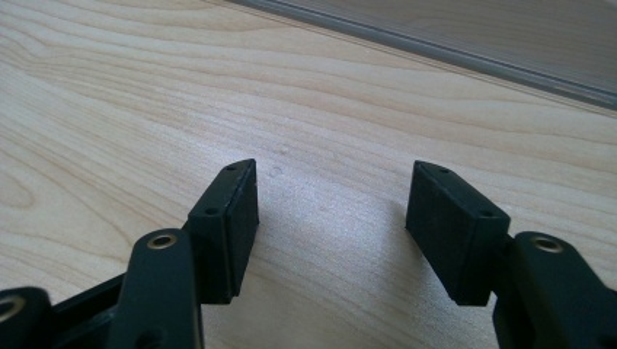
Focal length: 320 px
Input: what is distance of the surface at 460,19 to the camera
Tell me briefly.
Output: Depth: 6.4 inches.
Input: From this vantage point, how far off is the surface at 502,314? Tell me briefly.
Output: Depth: 2.6 inches.
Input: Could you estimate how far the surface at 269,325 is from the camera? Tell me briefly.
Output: About 3.8 inches.
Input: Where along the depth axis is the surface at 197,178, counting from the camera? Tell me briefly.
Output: Maybe 4.7 inches.
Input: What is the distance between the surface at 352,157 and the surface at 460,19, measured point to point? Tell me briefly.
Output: Around 4.1 inches, point to point.
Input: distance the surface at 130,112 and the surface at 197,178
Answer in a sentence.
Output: My estimate is 1.8 inches.
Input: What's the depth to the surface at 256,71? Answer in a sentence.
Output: I'd estimate 5.8 inches.
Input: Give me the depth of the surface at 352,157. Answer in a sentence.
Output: That's 4.9 inches.
